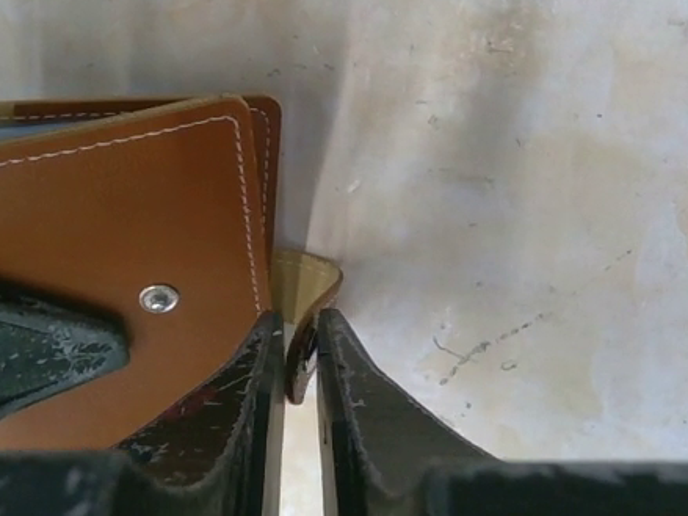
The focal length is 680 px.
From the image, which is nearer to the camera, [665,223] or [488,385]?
[665,223]

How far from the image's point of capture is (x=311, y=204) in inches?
6.81

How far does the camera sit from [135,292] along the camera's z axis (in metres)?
0.149

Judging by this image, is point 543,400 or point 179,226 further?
point 543,400

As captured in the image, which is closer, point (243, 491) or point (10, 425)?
point (243, 491)

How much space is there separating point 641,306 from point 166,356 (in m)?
0.111

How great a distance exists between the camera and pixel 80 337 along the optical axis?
0.480 ft

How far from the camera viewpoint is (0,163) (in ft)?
0.388

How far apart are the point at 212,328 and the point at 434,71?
8.0 cm

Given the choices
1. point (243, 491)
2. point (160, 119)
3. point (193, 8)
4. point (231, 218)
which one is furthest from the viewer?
point (193, 8)

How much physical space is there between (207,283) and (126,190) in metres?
0.032

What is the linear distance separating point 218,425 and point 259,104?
9.5cm

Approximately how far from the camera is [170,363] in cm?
16.6

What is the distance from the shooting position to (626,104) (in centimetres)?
14.1

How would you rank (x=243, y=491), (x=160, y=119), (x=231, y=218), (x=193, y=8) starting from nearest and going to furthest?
(x=243, y=491), (x=160, y=119), (x=231, y=218), (x=193, y=8)

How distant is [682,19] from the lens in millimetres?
132

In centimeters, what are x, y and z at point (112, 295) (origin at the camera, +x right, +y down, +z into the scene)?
(-5.1, 0.8, 14.7)

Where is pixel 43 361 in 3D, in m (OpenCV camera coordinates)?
(-0.066, 0.022, 0.146)

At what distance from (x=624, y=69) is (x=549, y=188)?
0.029 m

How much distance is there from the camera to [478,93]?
15.0 cm

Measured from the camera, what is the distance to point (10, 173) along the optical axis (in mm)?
120

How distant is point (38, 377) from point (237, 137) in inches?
2.77

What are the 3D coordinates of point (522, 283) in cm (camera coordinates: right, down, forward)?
(4.2, 0.6, 16.1)
